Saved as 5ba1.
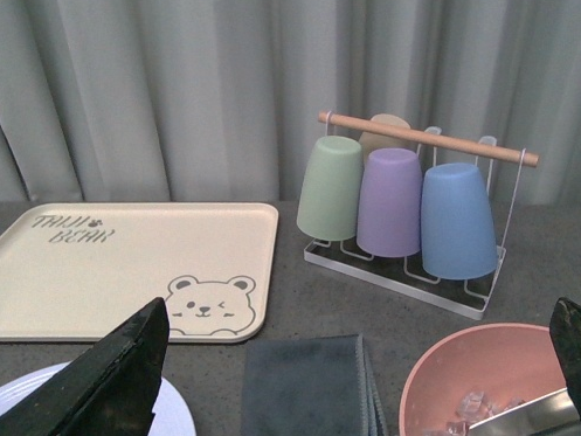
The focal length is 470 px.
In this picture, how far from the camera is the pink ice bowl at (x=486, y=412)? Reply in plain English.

Somewhere near 0.368 meters.

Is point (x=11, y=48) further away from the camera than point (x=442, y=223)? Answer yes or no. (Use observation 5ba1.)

yes

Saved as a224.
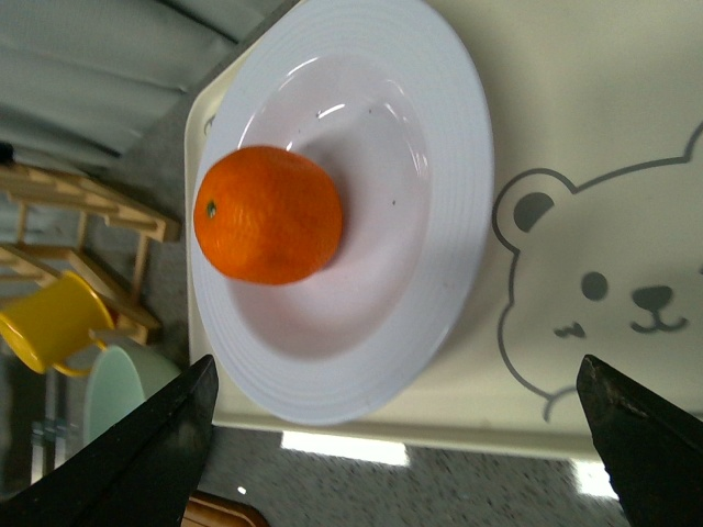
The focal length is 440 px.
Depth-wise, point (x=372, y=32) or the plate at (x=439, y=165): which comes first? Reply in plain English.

the plate at (x=439, y=165)

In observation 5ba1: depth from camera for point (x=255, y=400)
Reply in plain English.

It's roughly 0.429 meters from the lens.

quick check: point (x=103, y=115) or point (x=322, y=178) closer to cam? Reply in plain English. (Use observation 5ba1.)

Point (x=322, y=178) is the nearer one.

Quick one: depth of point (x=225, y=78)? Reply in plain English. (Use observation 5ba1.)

Point (x=225, y=78) sits about 0.638 meters away.

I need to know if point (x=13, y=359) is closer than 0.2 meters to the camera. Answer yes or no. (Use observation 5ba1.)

no

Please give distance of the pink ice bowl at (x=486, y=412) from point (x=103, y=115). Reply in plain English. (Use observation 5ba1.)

Best guess: 0.601 meters.

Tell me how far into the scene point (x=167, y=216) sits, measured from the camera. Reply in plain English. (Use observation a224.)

That's 0.421 meters.

